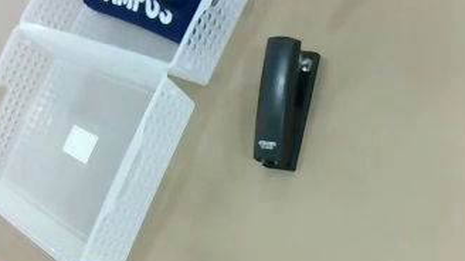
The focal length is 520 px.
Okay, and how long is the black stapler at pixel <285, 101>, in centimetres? 11.5 cm
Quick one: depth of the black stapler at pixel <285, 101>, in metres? 0.448 m
